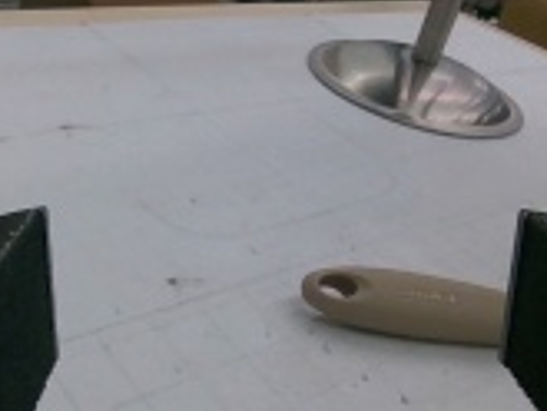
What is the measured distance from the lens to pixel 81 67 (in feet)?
1.318

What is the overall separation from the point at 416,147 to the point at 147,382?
24.8 cm

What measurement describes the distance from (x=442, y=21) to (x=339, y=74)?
2.92 inches

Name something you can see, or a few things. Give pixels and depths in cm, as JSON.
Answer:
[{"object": "beige slotted spatula", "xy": [412, 306], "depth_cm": 26.2}]

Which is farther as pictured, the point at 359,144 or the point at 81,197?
the point at 359,144

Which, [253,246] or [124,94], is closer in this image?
[253,246]

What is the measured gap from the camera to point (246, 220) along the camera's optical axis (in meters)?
0.309

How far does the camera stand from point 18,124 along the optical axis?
332 millimetres

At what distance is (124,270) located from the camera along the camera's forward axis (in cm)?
26.1

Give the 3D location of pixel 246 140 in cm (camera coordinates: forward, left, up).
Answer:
(37.4, 1.4, 3.3)

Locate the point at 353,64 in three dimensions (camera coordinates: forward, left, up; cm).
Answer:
(49.7, -5.3, 9.5)

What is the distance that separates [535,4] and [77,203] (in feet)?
7.034

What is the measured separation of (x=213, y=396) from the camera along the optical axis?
0.220 m

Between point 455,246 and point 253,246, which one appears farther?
point 455,246

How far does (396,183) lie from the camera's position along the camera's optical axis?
1.223 ft

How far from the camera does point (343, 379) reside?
24.0 cm

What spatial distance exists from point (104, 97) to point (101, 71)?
0.035 meters

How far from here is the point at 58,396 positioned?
0.669 feet
